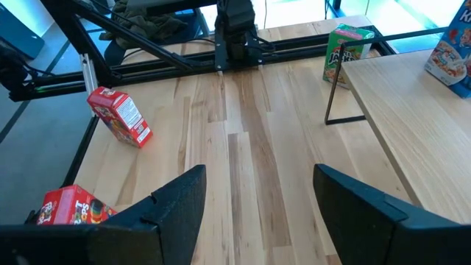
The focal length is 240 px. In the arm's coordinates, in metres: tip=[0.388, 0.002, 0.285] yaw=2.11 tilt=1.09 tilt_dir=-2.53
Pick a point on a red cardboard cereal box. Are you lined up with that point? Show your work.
Red cardboard cereal box: pixel (72, 207)
Going straight down, the gripper lands: below the image
Gap right in the image: about -0.252 m
Gap up in the image: about 0.073 m
Image right, in the arm's axes = (cos(yaw), sin(yaw)) = (cos(2.11), sin(2.11)) = (-0.513, 0.858)
Image up, in the arm's axes = (-sin(yaw), cos(yaw)) = (-0.858, -0.513)
Move = gap right * image right + gap up * image up = -0.252 * (-0.513, 0.858) + 0.073 * (-0.858, -0.513) = (0.067, -0.254) m
New position = tip + move = (0.388, 0.002) + (0.067, -0.254) = (0.455, -0.252) m
Distance to move = sqrt(0.067^2 + (-0.254)^2) = 0.263 m
Lined up (within 0.02 m)? 0.263 >= 0.02, so no
